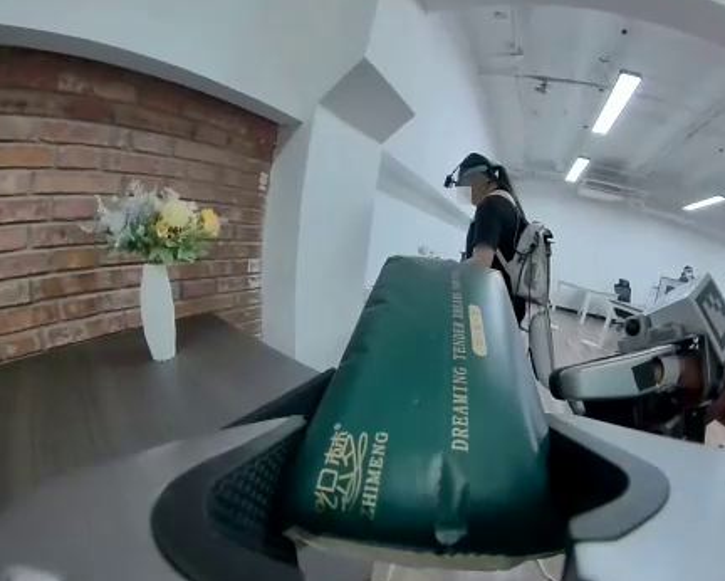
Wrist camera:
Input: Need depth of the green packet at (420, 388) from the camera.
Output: 9.3 centimeters
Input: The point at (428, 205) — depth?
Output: 209.4 centimeters
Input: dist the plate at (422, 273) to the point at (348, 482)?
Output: I don't see a plate.
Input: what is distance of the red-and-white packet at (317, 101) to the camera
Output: I don't see the red-and-white packet anywhere in the frame.
